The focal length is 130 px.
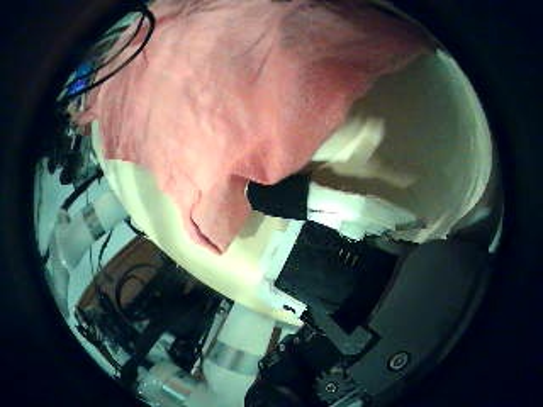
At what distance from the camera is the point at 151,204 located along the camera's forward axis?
109 millimetres

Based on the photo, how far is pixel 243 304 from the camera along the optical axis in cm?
16.9

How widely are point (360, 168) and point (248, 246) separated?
80mm

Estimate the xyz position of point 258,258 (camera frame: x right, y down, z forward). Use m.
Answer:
(-0.007, 0.043, 0.089)

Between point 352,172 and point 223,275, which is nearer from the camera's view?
point 352,172

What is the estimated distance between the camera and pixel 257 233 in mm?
76

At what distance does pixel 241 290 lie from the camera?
13.5cm

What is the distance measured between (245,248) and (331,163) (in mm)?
76

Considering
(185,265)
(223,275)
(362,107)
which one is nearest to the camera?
(362,107)

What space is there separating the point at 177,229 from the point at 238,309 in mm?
195

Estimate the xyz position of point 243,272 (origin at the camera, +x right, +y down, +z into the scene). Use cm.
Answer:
(-2.2, 6.7, 10.7)

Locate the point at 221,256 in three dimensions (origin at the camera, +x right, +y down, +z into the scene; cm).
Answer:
(-4.2, 5.1, 10.5)

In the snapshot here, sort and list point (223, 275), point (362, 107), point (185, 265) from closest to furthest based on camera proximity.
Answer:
point (362, 107), point (223, 275), point (185, 265)

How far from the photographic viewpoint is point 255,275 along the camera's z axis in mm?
104

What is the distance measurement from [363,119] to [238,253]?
11.0 cm

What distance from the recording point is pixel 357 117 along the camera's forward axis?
0.036m

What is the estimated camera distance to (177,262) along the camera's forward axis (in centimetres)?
17.1

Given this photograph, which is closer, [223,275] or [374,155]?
[374,155]

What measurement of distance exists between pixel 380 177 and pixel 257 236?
7.3 centimetres

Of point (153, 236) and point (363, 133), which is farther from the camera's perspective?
point (153, 236)

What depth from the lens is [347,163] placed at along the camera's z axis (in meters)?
0.045

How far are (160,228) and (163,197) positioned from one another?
68 mm

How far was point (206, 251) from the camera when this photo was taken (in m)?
0.111
